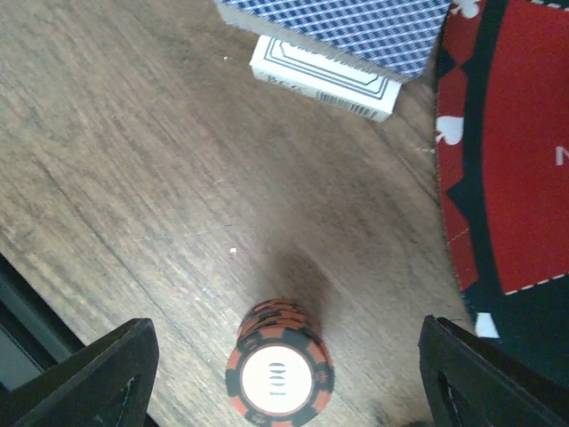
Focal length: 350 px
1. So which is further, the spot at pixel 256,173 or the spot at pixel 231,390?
The spot at pixel 256,173
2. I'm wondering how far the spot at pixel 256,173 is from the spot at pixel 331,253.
Around 5.3 cm
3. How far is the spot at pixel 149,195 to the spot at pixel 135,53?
Around 7.1 cm
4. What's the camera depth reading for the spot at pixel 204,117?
Around 17.1 cm
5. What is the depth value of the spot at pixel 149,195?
Around 17.3 cm
